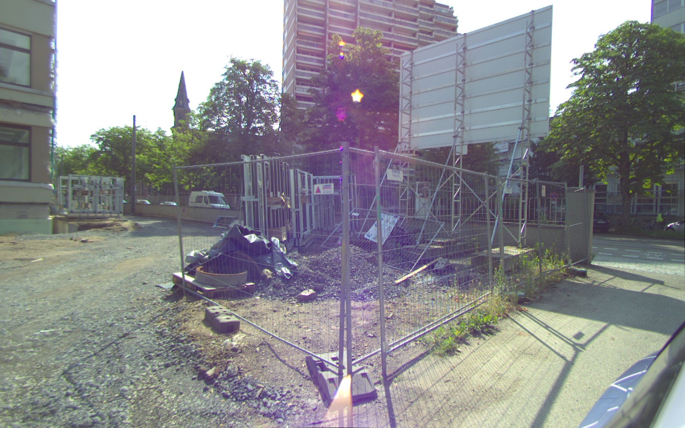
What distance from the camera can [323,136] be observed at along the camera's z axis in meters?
19.7

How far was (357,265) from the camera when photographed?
7372 mm

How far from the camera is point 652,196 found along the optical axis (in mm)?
31603

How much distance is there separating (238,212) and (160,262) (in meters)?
2.85

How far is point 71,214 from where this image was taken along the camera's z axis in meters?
20.0

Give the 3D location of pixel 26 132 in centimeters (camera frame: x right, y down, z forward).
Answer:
(-1452, -349, 1652)

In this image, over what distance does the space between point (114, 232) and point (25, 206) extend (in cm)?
463

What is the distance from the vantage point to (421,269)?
814 centimetres

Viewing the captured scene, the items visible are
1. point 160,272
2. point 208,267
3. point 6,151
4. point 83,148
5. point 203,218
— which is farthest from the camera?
point 83,148

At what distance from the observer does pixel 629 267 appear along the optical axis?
9.14 meters

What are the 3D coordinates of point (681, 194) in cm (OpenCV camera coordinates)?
(2863, -125, 2954)

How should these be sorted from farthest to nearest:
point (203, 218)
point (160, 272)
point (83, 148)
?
point (83, 148) > point (203, 218) > point (160, 272)

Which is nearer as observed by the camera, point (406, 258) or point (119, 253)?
point (406, 258)

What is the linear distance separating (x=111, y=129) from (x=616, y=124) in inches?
2238

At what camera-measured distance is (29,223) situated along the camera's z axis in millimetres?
16646

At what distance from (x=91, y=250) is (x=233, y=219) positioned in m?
5.84

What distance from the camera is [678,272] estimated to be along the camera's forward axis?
8628 mm

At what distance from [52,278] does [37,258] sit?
2.91 m

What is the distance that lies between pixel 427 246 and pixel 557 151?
87.9ft

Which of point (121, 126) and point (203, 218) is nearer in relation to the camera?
point (203, 218)

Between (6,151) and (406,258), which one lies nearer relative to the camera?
(406,258)

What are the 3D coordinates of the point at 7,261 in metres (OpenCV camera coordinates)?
(-7.89, 1.19, 8.45)

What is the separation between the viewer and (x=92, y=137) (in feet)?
163
